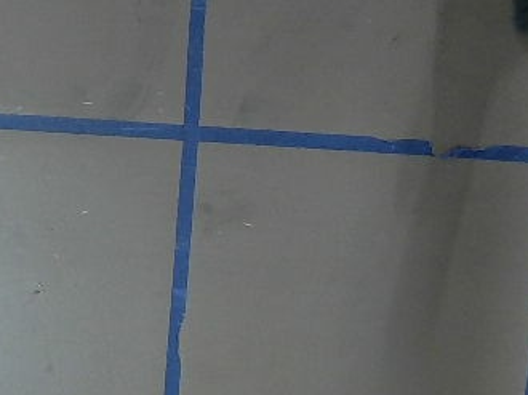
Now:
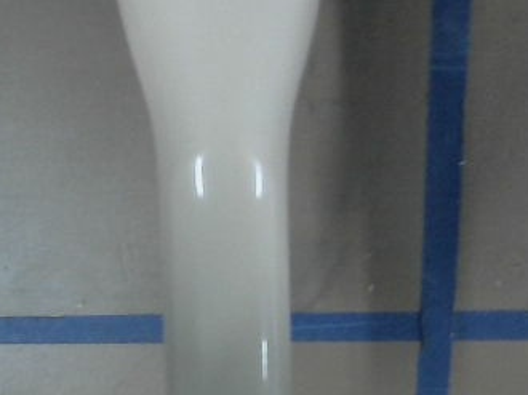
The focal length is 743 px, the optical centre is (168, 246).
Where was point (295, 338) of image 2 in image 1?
[123, 133]
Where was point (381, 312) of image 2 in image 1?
[164, 123]
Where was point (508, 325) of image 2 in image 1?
[222, 134]
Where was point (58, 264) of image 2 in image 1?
[10, 84]
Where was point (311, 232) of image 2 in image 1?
[133, 79]
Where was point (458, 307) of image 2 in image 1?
[200, 123]
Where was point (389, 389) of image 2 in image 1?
[167, 165]
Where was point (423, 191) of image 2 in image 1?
[184, 63]
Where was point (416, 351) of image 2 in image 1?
[180, 145]
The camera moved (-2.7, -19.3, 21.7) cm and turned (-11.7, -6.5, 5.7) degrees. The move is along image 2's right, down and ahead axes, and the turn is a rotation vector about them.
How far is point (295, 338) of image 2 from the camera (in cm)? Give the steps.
Same point in image 1: (123, 133)
Lens distortion: small
Corrected for the turn = (123, 133) rotated by (11.7, 6.5, -5.7) degrees = (188, -28)
Disparity in y = -28 − 338 = -366 px
Pixels from centre = -28 − 246 = -274 px
Depth = (focal length × move down − pixels from centre × move ahead) / disparity = (743 × (-19.3) − (-274) × 21.7) / (-366) = (-14339.9 − (-5945.8)) / (-366) = -8394.1 / (-366) = 22.9 cm
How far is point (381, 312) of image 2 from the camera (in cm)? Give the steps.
Same point in image 1: (164, 123)
Lens distortion: small
Corrected for the turn = (164, 123) rotated by (11.7, 6.5, -5.7) degrees = (230, -45)
Disparity in y = -45 − 312 = -357 px
Pixels from centre = -45 − 246 = -291 px
Depth = (focal length × move down − pixels from centre × move ahead) / disparity = (743 × (-19.3) − (-291) × 21.7) / (-357) = (-14339.9 − (-6314.7)) / (-357) = -8025.2 / (-357) = 22.5 cm
